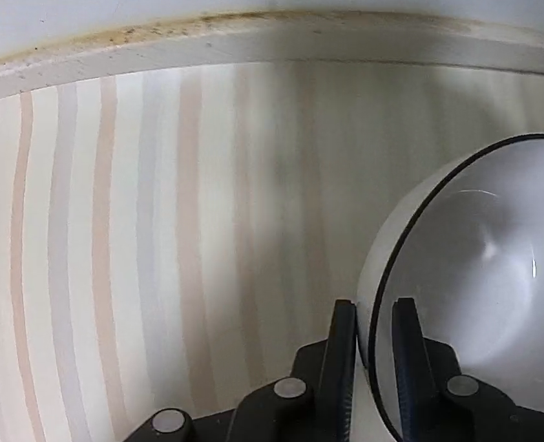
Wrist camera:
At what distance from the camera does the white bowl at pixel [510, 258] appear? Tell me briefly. Approximately 13.3 centimetres.
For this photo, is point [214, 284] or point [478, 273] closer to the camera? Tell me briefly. Closer: point [478, 273]
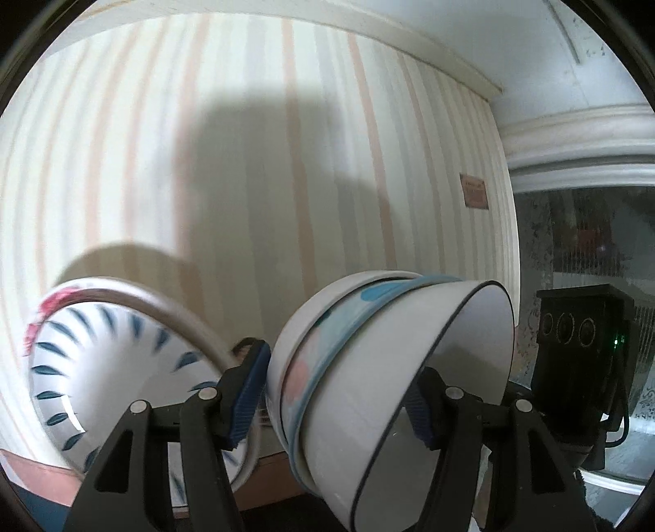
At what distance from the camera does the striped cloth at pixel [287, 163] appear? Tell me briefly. Approximately 19.5 centimetres.
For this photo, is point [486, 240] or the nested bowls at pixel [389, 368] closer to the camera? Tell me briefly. Closer: the nested bowls at pixel [389, 368]
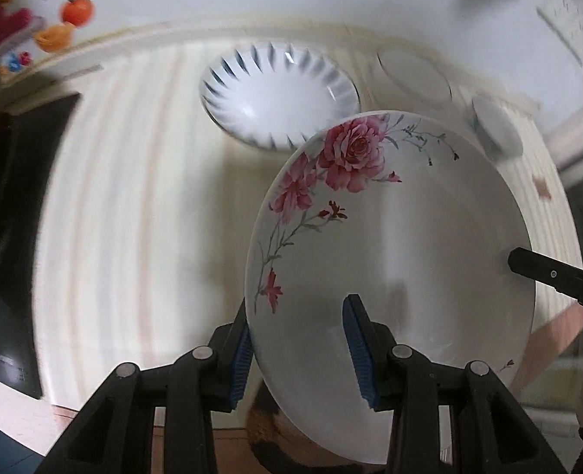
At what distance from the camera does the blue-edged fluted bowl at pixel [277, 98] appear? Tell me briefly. Approximately 29.8 centimetres.
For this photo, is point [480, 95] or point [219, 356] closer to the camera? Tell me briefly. Closer: point [219, 356]
